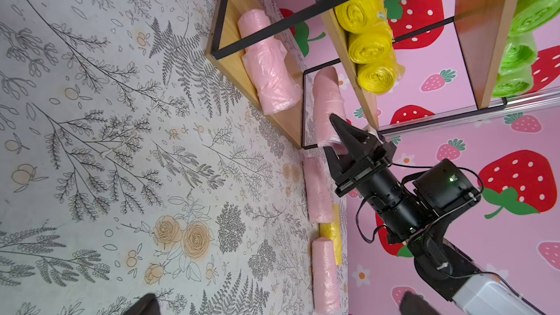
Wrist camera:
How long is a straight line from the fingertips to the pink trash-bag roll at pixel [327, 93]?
That's about 36.3 centimetres.
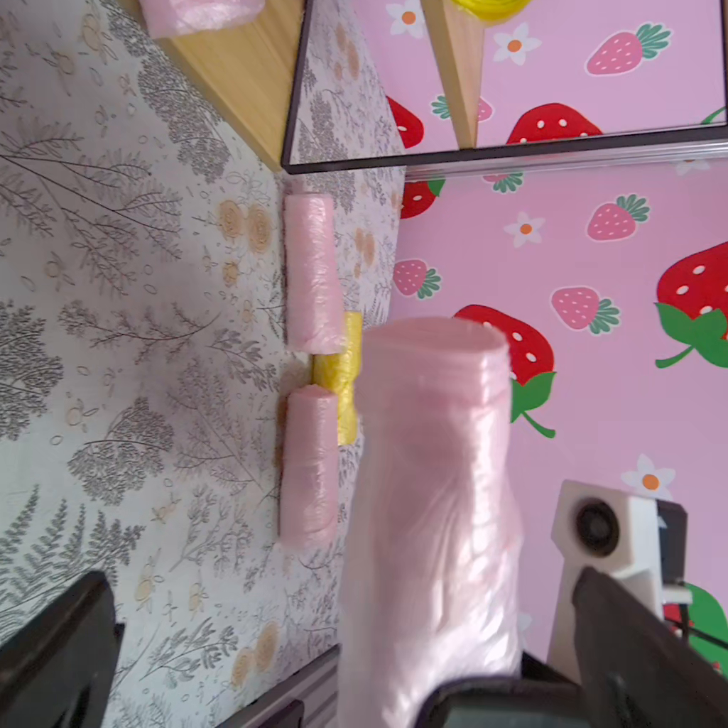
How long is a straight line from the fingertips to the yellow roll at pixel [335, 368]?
That's about 39.1 centimetres.
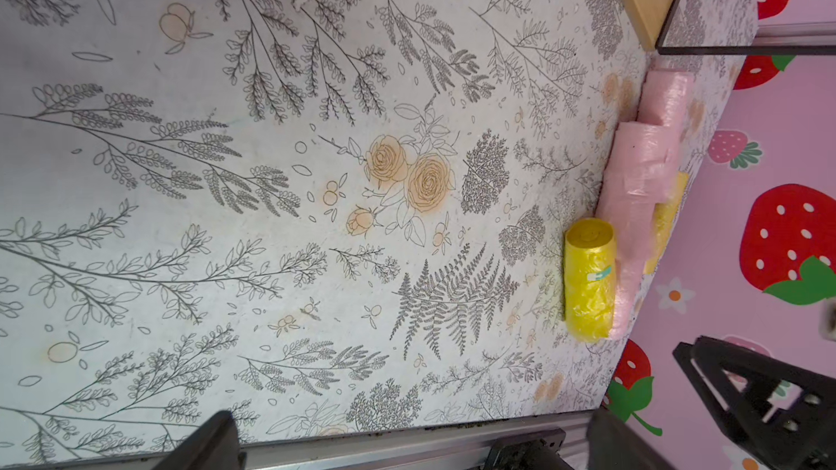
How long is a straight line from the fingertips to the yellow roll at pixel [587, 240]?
That's about 33.6 centimetres.
